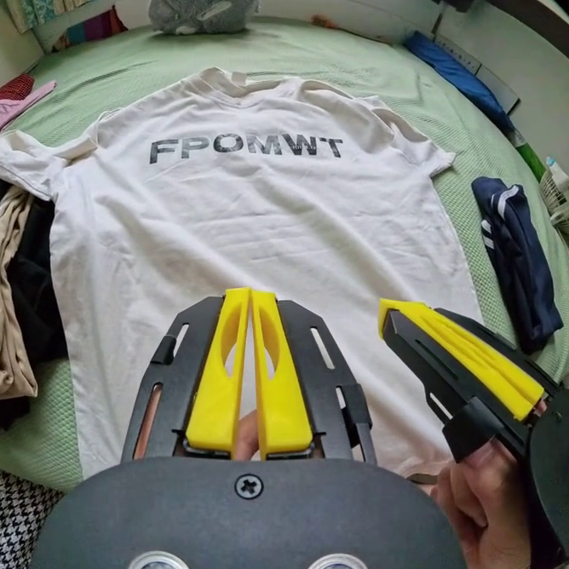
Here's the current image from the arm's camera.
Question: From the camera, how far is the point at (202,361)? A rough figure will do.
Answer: about 8 centimeters

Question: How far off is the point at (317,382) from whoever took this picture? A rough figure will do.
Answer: about 8 centimeters

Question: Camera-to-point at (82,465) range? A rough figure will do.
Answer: about 15 centimeters

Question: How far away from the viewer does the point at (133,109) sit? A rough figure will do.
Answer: about 28 centimeters

